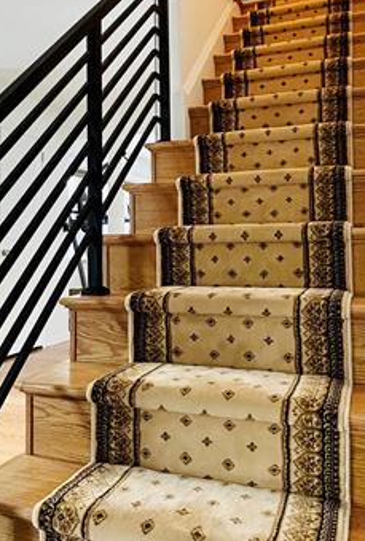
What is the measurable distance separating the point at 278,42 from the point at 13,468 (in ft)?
9.57

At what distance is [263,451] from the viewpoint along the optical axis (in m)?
1.38

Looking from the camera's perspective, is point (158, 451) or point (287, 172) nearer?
point (158, 451)

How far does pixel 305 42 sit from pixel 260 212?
152 cm

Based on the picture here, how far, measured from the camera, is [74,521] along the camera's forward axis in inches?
48.9

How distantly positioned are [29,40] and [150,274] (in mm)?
2409

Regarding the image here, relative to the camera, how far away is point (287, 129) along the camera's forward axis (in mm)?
2393

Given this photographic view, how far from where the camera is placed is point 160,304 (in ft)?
5.71

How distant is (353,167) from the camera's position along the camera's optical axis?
2.25 meters

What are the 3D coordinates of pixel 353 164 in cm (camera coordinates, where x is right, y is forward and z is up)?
(65, 228, 42)

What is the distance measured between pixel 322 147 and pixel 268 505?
147 cm

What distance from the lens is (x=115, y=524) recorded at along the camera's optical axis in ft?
4.01

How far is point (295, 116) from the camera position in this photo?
2.64 meters

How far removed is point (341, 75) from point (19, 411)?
253 centimetres

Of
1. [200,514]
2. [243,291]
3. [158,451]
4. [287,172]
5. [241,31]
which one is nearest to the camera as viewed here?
[200,514]

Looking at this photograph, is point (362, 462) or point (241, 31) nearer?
point (362, 462)

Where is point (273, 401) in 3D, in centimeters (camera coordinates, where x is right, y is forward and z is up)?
(20, 139, -29)

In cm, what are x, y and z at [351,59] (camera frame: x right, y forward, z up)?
(83, 284, 105)

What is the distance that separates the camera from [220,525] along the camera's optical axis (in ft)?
3.94

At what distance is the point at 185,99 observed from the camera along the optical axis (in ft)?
9.32

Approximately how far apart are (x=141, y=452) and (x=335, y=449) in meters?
0.46

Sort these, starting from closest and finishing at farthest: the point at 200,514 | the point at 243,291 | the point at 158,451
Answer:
the point at 200,514, the point at 158,451, the point at 243,291
